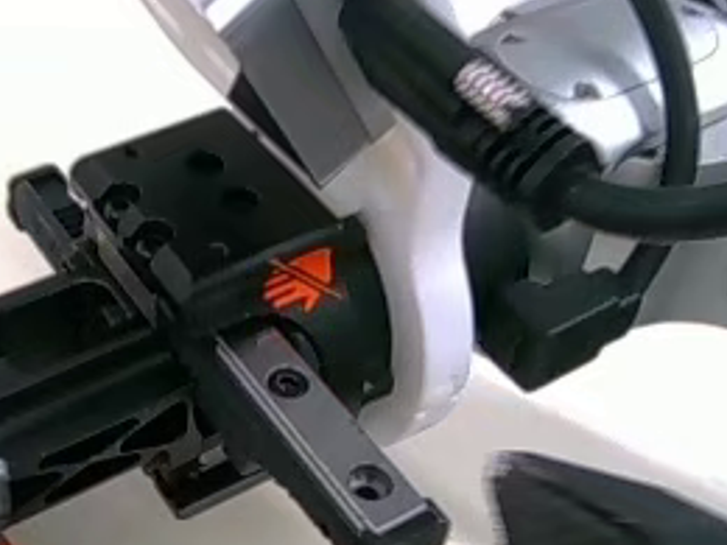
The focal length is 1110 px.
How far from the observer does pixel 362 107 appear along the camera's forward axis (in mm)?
146

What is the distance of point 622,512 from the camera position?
0.265ft

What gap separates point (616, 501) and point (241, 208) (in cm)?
9.9

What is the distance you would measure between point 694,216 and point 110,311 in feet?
0.28

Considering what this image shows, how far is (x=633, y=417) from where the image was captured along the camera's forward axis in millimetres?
330

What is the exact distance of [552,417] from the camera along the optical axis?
31.0 centimetres

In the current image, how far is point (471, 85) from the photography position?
0.13 meters

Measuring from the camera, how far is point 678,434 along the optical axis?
1.095 ft

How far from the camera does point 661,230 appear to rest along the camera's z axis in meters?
0.15

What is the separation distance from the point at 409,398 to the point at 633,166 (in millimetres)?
55

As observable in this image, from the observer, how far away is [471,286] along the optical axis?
191mm

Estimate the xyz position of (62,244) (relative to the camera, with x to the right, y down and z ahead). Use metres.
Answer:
(-0.050, -0.005, 0.179)

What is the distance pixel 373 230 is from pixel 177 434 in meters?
0.05

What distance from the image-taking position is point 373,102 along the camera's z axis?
14.6 centimetres

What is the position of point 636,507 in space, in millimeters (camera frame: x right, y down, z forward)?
(19, 17, 82)

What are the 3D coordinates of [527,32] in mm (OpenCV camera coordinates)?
(27, -41, 202)
